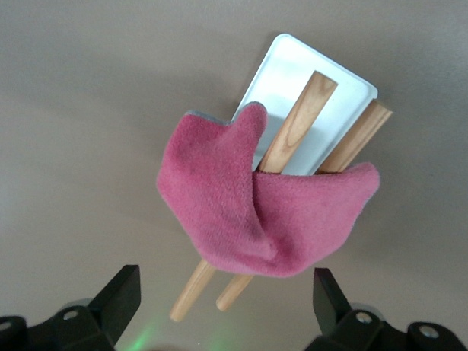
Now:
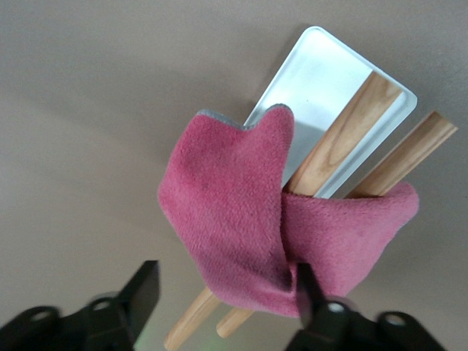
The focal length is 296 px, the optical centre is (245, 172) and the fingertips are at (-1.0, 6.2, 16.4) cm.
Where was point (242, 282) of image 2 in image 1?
[227, 246]
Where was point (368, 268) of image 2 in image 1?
[342, 238]
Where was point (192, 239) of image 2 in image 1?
[186, 215]
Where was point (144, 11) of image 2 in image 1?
[138, 28]
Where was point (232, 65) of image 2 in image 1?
[216, 70]
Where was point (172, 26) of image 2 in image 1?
[162, 40]
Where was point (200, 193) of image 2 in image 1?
[189, 176]
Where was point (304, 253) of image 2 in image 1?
[275, 220]
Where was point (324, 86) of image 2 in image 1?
[296, 84]
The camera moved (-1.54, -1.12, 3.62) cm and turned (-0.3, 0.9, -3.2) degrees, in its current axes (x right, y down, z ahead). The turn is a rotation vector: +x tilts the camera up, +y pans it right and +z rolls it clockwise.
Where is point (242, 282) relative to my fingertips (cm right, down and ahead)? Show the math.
Match in image 1: (227, 246)
Lens distortion: small
Corrected for the turn = (227, 246) rotated by (0.3, -0.9, 3.2) degrees = (218, 243)
Parallax in y = 243 - 282 = -39 px
Pixels from centre = 243 - 172 = 71 px
Depth = (focal length * move down - pixels from centre * move ahead) / parallax = (296 * (-1.12) - 71 * 3.62) / (-39) = (-331.52 - 257.02) / (-39) = -588.54 / (-39) = 15.1 cm
Right of the camera = (x - centre x) * depth / focal length = (242 - 245) * 15.1 / 296 = -0.2 cm
Down from the camera = (y - centre y) * depth / focal length = (282 - 172) * 15.1 / 296 = 5.6 cm
Offset = (right, down, depth) - fingertips = (-0.2, 5.6, 15.1) - (-1.0, 6.2, 16.4) = (0.8, -0.6, -1.3) cm
Between the fingers? yes
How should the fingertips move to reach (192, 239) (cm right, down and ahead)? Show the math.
Match in image 1: (186, 215)
Lens distortion: small
Corrected for the turn = (186, 215) rotated by (0.3, -0.9, 3.2) degrees = (179, 210)
Parallax in y = 210 - 239 = -29 px
Pixels from centre = 210 - 172 = 38 px
Depth = (focal length * move down - pixels from centre * move ahead) / parallax = (296 * (-1.12) - 38 * 3.62) / (-29) = (-331.52 - 137.56) / (-29) = -469.08 / (-29) = 16.2 cm
Right of the camera = (x - centre x) * depth / focal length = (192 - 245) * 16.2 / 296 = -2.9 cm
Down from the camera = (y - centre y) * depth / focal length = (239 - 172) * 16.2 / 296 = 3.7 cm
Offset = (right, down, depth) - fingertips = (-2.9, 3.7, 16.2) - (-1.0, 6.2, 16.4) = (-1.9, -2.5, -0.2) cm
Between the fingers? no
